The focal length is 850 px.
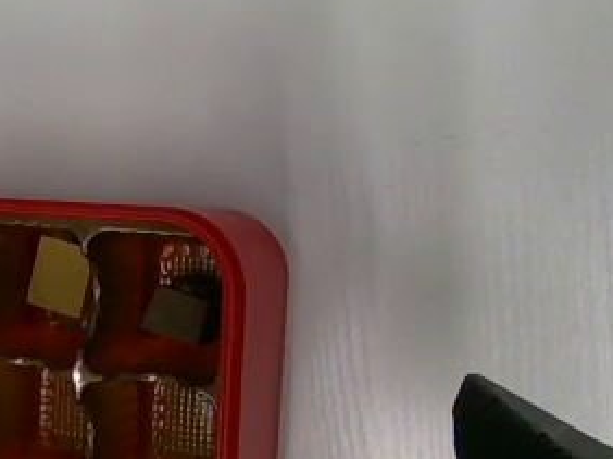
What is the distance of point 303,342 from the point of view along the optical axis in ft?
0.903

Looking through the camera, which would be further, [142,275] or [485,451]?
[142,275]

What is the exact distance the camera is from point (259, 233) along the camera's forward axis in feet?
0.855

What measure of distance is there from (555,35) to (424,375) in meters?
0.107

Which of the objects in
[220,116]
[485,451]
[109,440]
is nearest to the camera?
[485,451]

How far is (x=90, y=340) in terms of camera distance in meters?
0.249

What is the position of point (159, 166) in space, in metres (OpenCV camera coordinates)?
(-0.049, -0.021, 0.284)

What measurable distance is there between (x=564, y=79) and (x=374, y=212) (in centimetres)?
6.6

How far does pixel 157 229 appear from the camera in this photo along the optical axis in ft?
0.759

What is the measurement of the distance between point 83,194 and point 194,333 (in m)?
0.070

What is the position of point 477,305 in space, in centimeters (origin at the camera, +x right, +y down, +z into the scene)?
(5.1, 2.3, 26.4)

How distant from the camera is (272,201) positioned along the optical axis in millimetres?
277

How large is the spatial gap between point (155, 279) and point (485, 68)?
121 mm

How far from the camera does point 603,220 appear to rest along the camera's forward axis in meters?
0.257

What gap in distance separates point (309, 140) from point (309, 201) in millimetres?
19

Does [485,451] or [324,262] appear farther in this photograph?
[324,262]

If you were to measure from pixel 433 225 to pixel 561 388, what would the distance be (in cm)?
6.1

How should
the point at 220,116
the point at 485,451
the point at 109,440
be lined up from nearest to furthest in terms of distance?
1. the point at 485,451
2. the point at 109,440
3. the point at 220,116

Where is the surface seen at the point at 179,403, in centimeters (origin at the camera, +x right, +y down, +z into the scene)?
(-4.2, 5.7, 27.4)

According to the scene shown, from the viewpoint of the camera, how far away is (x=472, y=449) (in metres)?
0.142

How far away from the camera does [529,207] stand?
0.856 feet

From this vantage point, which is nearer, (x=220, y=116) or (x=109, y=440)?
(x=109, y=440)

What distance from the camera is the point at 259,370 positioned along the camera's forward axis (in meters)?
0.245
